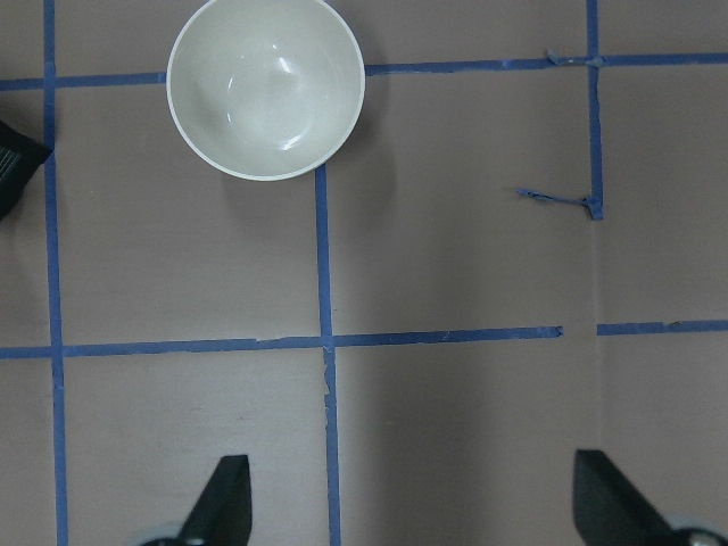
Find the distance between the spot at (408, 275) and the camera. 465 millimeters
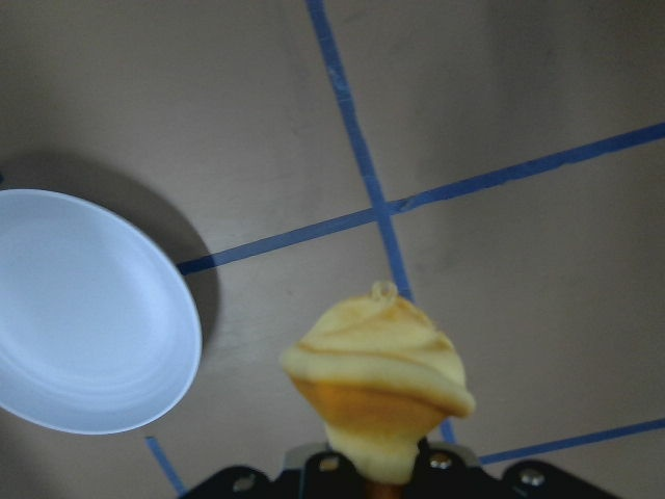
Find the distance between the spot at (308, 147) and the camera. 314 millimeters
